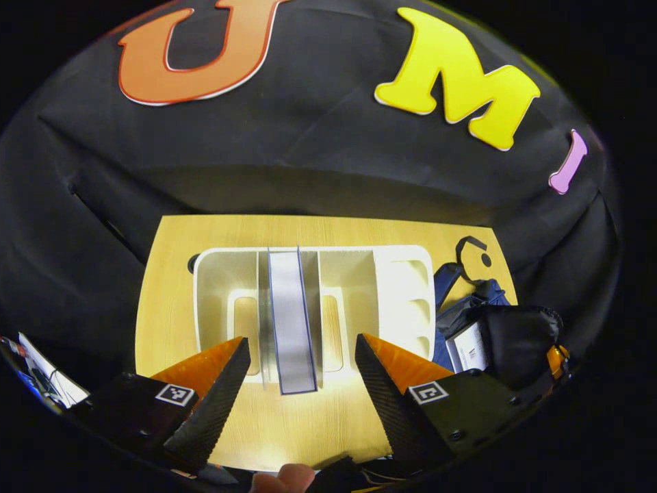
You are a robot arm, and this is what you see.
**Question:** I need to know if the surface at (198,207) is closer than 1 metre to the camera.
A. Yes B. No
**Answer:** A

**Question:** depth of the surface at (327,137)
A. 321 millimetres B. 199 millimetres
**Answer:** A

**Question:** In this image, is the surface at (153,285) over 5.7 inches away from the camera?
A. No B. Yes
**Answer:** B

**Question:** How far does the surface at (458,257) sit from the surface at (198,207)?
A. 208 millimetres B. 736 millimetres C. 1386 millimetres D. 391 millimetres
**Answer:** B

